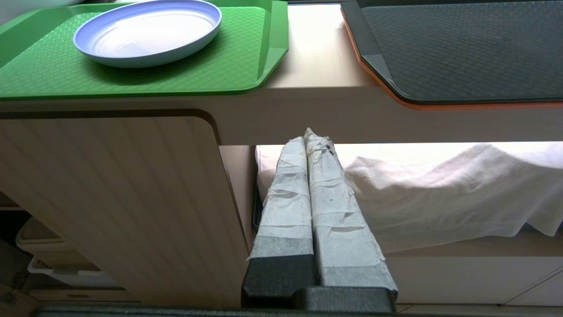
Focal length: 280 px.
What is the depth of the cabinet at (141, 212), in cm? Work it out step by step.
Real size ≈ 39.7 cm
Edges: (31, 214), (237, 211)
Apparent size = sqrt((237 - 31)^2 + (214 - 211)^2) = 206 px
Distance = focal length * real size / apparent size = 280 * 39.7 / 206 = 54.0 cm
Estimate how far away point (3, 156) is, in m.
0.414
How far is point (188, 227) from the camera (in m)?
0.567
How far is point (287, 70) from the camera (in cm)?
34.3
